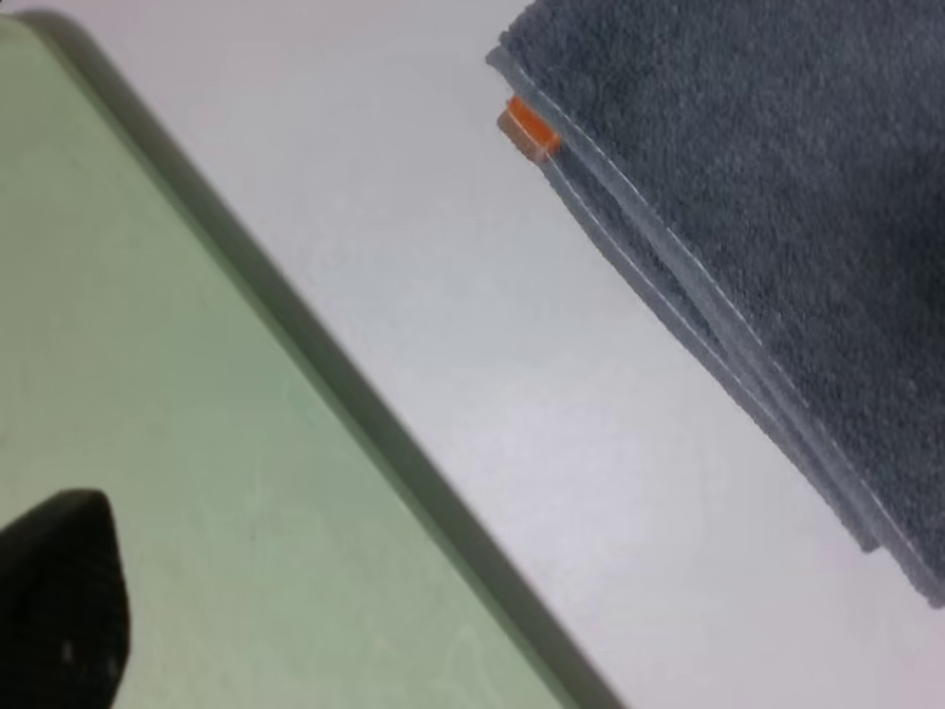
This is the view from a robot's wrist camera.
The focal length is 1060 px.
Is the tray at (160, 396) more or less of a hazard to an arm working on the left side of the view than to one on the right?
more
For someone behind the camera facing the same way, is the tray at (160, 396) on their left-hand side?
yes
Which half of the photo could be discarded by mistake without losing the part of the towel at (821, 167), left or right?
left
